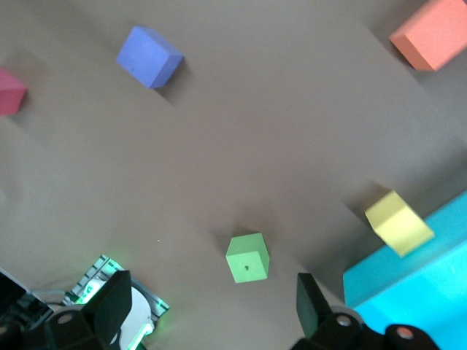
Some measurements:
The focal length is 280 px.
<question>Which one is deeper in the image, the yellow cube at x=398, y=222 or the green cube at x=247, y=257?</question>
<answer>the green cube</answer>
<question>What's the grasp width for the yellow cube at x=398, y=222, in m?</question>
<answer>0.062 m</answer>
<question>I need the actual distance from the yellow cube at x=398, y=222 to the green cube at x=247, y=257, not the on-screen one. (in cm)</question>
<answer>24.5 cm</answer>
